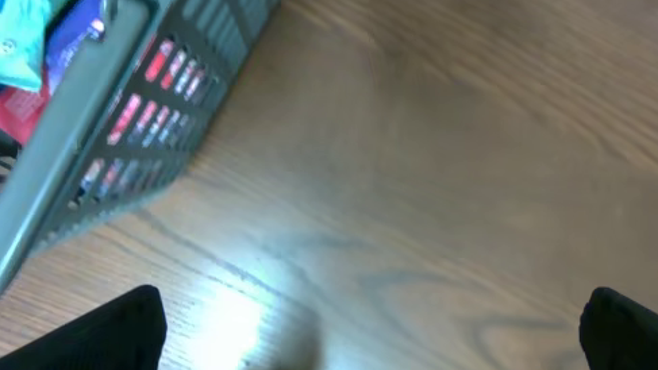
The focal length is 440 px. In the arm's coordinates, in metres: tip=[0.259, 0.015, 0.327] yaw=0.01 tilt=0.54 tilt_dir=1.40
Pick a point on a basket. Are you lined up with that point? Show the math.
Basket: at (20, 197)
Going straight down, the gripper lands at: (332, 214)
Error right in the picture ≈ -0.109 m
Error up in the picture ≈ 0.023 m
Picture right, in the arm's axes = (cos(yaw), sin(yaw)) = (cos(0.01), sin(0.01)) = (1.000, 0.010)
Picture up, in the arm's axes = (-sin(yaw), cos(yaw)) = (-0.010, 1.000)
Move = error right * picture right + error up * picture up = -0.109 * (1.000, 0.010) + 0.023 * (-0.010, 1.000) = (-0.109, 0.022) m
New position = tip + move = (0.259, 0.015) + (-0.109, 0.022) = (0.150, 0.037) m
Length of the move = sqrt((-0.109)^2 + 0.022^2) = 0.111 m
Lined up (within 0.02 m)? 0.111 >= 0.02, so no
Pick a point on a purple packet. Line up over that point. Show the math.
Purple packet: at (77, 24)
Going straight down, the gripper lands at: (332, 214)
Error right in the picture ≈ -0.199 m
Error up in the picture ≈ 0.151 m
Picture right, in the arm's axes = (cos(yaw), sin(yaw)) = (cos(0.01), sin(0.01)) = (1.000, 0.010)
Picture up, in the arm's axes = (-sin(yaw), cos(yaw)) = (-0.010, 1.000)
Move = error right * picture right + error up * picture up = -0.199 * (1.000, 0.010) + 0.151 * (-0.010, 1.000) = (-0.201, 0.149) m
New position = tip + move = (0.259, 0.015) + (-0.201, 0.149) = (0.058, 0.164) m
Length of the move = sqrt((-0.201)^2 + 0.149^2) = 0.250 m
Lined up before the move (within 0.02 m)? 0.250 >= 0.02, so no
